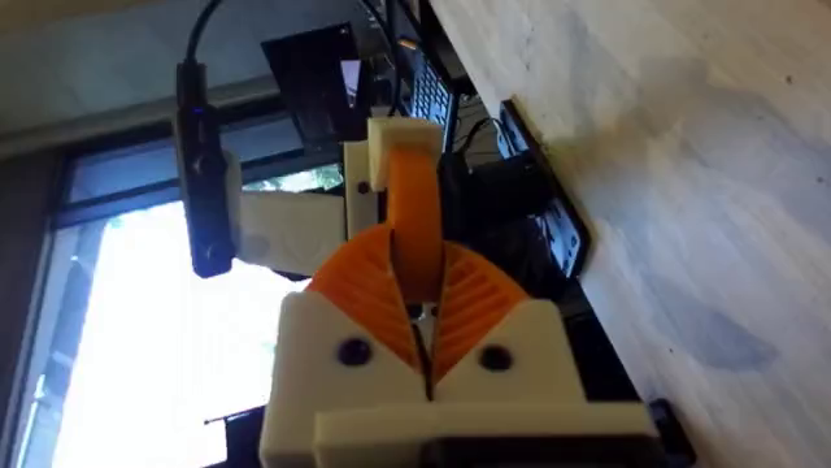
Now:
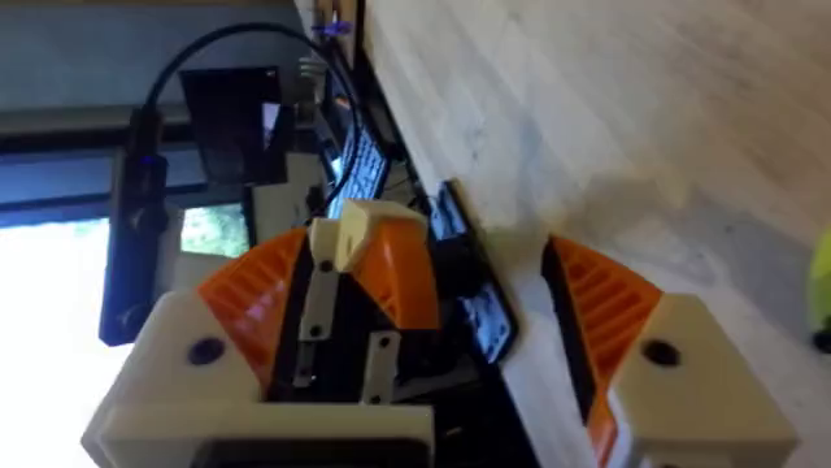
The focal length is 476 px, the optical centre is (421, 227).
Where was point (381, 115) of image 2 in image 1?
[446, 51]
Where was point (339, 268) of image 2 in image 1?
[373, 187]
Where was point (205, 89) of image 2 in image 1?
[287, 55]
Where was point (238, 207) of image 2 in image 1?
[335, 167]
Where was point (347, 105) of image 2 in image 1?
[412, 47]
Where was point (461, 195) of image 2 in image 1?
[521, 112]
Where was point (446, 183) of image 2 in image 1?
[505, 103]
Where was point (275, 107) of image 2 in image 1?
[355, 64]
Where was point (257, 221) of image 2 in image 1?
hidden
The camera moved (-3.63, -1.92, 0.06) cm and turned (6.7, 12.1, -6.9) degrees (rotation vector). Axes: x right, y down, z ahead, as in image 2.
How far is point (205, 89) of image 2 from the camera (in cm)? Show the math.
In image 1: (287, 55)
Lens distortion: small
Corrected for the turn = (287, 55) rotated by (-6.7, -12.1, 6.9) degrees = (198, 83)
Shift in x = 198 - 205 = -7 px, too small to triangulate
Estimated depth ≈ 204.8 cm
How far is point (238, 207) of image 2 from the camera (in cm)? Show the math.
In image 1: (335, 167)
Lens distortion: small
Corrected for the turn = (335, 167) rotated by (-6.7, -12.1, 6.9) degrees = (232, 204)
Shift in x = 232 - 238 = -6 px, too small to triangulate
Estimated depth ≈ 327.1 cm
